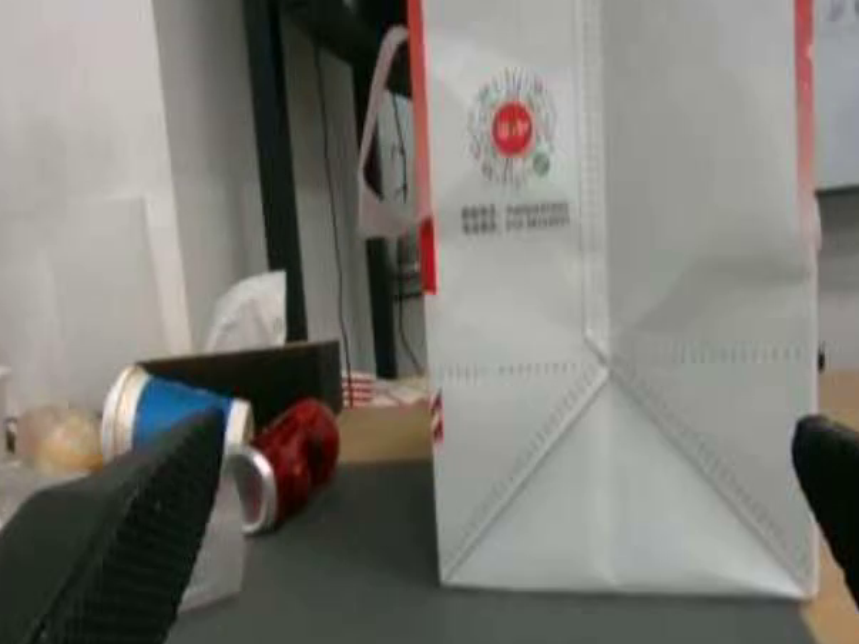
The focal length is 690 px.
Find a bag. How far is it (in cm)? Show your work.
Position in the image: (613, 32)
Edge pixels: (422, 241), (811, 241)
Apparent size = 811 − 422 = 389 px
True size ≈ 18.2 cm
Distance from the camera = focal length × true size ÷ apparent size = 690 × 18.2 ÷ 389 = 32.3 cm
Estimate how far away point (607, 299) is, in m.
0.34
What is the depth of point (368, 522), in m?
0.49
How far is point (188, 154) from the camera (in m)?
0.89
